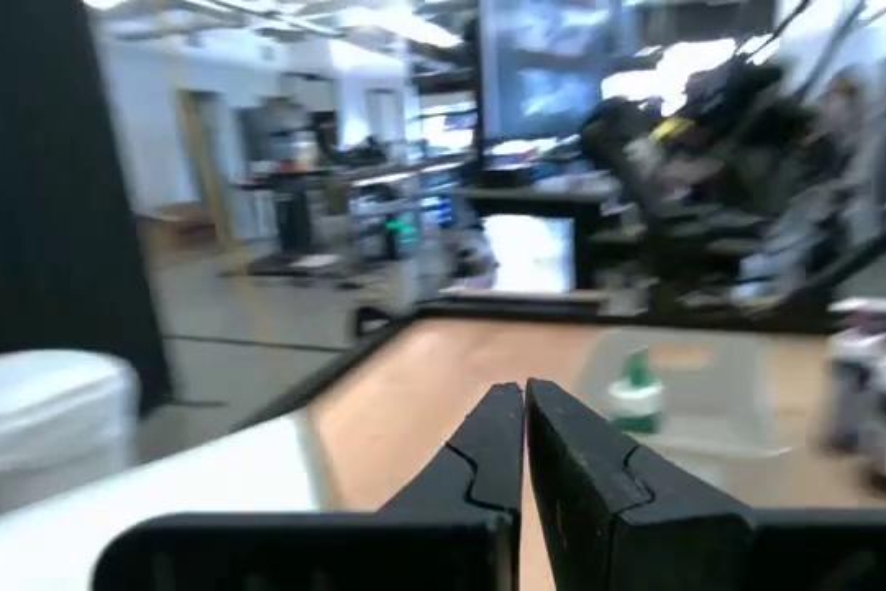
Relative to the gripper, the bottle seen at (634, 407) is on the right.
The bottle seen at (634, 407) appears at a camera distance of 13 inches.
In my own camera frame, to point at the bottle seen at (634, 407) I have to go down.
